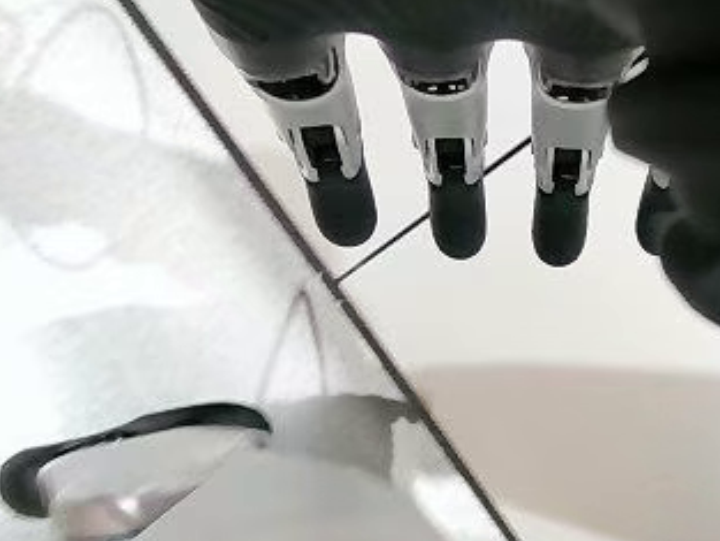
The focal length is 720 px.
The point at (378, 275) is at a depth of 553 mm.
As for the point at (610, 521) and the point at (65, 17), the farther away is the point at (65, 17).
Of the two, the point at (675, 183) and the point at (270, 286), the one nearest the camera is the point at (675, 183).
The camera sees the point at (215, 143) at a depth of 717 mm.
